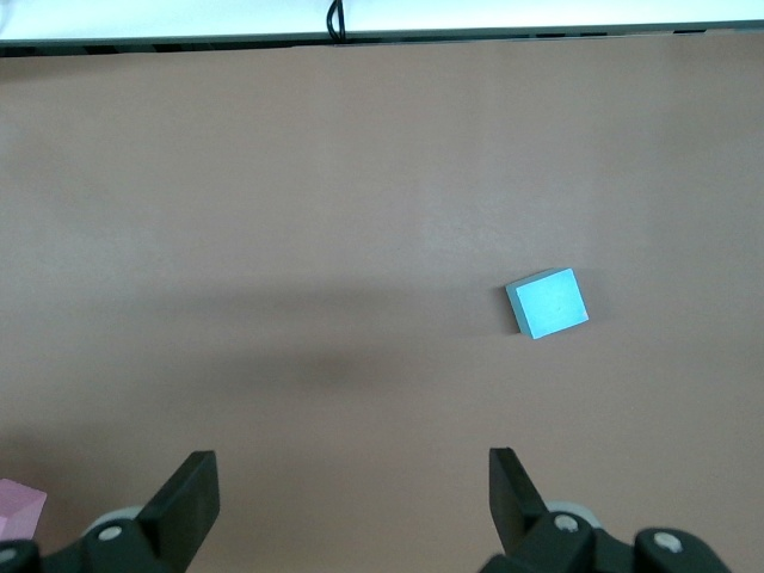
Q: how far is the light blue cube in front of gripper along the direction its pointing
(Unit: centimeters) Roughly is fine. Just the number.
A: 32
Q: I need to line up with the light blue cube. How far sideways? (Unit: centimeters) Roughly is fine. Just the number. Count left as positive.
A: -18
